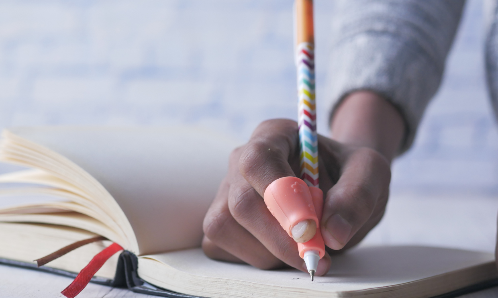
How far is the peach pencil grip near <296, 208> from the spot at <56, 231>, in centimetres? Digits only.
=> 14.8
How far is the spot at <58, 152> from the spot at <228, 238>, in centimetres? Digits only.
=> 10.7
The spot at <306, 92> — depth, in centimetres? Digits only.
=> 30.5
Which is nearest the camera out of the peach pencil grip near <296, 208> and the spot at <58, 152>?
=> peach pencil grip near <296, 208>
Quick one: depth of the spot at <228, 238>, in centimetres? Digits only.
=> 29.5
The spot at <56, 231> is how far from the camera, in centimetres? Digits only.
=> 32.7
